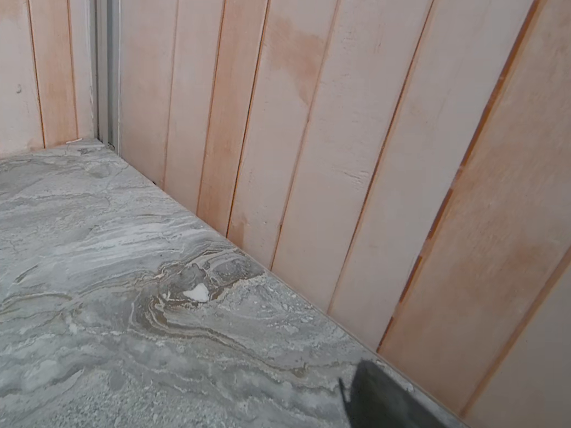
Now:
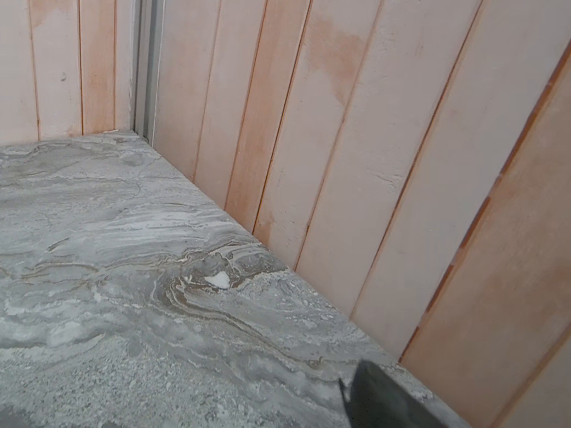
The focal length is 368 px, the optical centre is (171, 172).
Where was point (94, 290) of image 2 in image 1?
[69, 321]
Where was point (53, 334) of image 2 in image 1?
[28, 377]
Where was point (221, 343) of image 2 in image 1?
[206, 362]
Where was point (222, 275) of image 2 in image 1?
[201, 287]
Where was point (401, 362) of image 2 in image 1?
[380, 354]
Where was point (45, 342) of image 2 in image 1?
[19, 388]
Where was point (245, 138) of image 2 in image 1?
[212, 141]
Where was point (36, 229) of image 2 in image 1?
[1, 259]
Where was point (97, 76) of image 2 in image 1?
[54, 86]
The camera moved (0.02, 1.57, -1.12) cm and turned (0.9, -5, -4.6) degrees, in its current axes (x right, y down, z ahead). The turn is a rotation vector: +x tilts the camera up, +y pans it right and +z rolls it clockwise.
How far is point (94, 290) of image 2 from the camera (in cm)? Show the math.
Match in image 1: (69, 321)
Lens distortion: small, but non-square pixels can throw off triangulation
Depth ~ 29.3 cm
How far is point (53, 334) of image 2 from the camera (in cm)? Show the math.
Match in image 1: (28, 377)
Lens distortion: small, but non-square pixels can throw off triangulation
Depth ~ 25.7 cm
